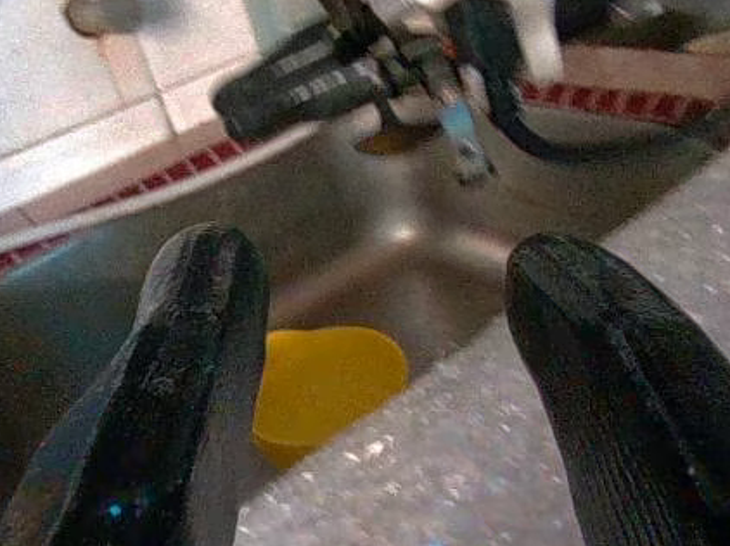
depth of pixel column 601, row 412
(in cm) 7.5 centimeters.
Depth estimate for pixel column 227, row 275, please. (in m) 0.086 meters.
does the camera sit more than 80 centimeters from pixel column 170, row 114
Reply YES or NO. NO.
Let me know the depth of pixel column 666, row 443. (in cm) 6.3 centimeters.
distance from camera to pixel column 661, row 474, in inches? 2.5 inches.
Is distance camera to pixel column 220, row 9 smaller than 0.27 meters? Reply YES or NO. NO.
